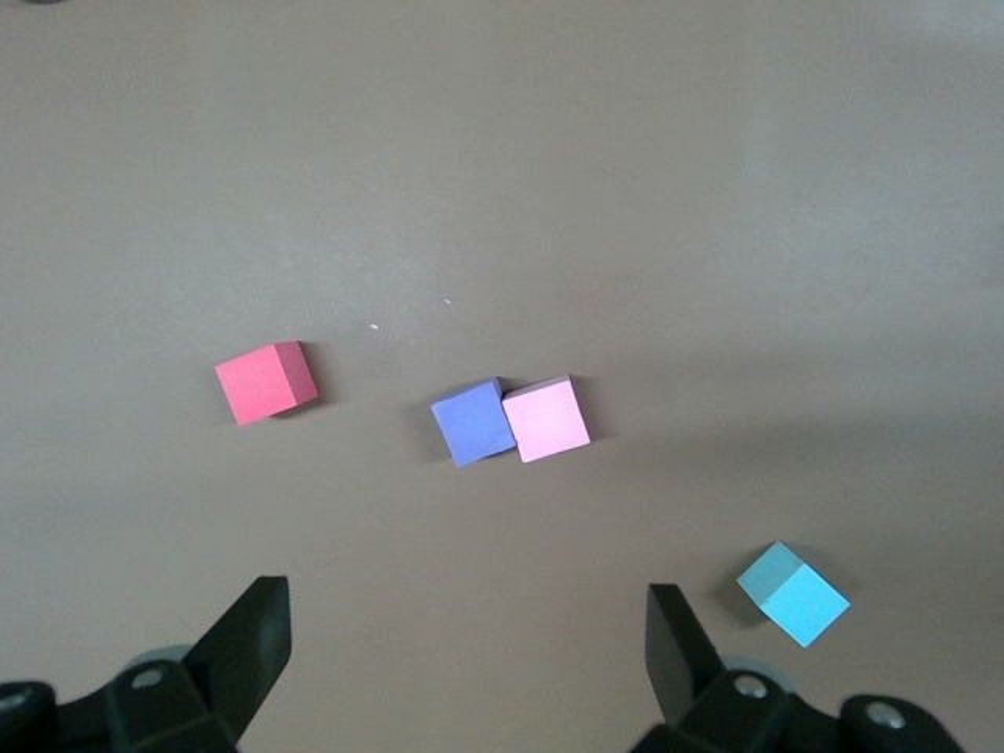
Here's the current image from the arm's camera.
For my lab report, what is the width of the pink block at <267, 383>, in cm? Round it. 8 cm
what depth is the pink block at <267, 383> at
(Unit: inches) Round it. 22 in
